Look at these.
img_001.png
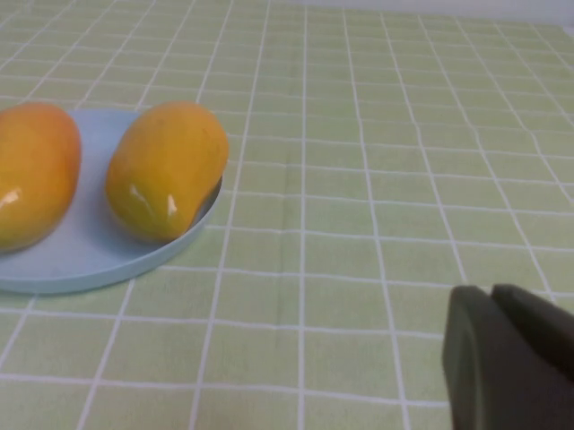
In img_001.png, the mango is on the left.
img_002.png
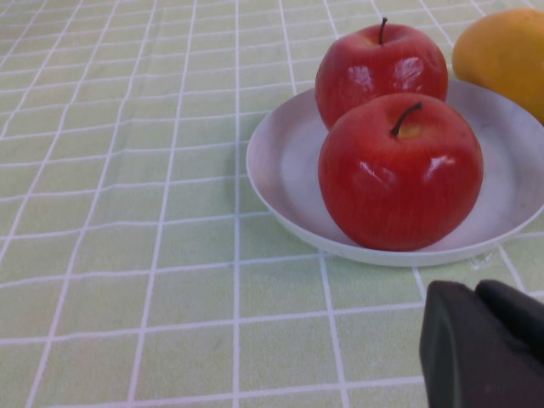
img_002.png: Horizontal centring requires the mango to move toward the left.
